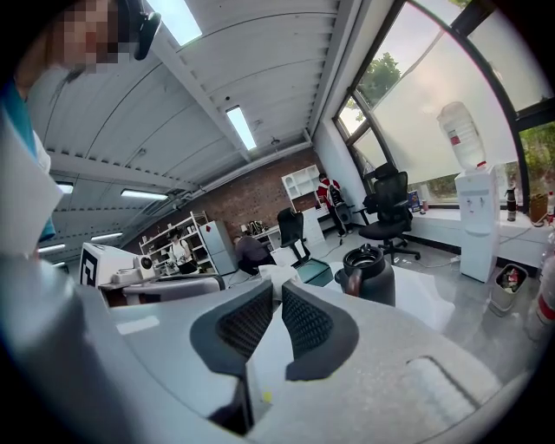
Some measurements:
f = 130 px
Q: Nearer to camera: the point at (367, 181), or the point at (190, 147)?
(A) the point at (367, 181)
(B) the point at (190, 147)
A: (B) the point at (190, 147)
Q: How far from the camera would you say the point at (266, 212) is?
(A) 11.9 feet
(B) 7.5 feet
A: (A) 11.9 feet
Q: how much deeper in the frame is the point at (244, 185) than the point at (199, 133)
(A) 8.6 feet
(B) 5.8 feet
(C) 12.9 feet
(D) 19.2 feet
A: (B) 5.8 feet
Q: i need the depth for the point at (300, 181)
(A) 5.1 feet
(B) 10.8 feet
A: (B) 10.8 feet
Q: Please tell me the depth of the point at (246, 219) as seen from the camera.
(A) 12.0 feet
(B) 4.9 feet
(C) 7.7 feet
A: (A) 12.0 feet
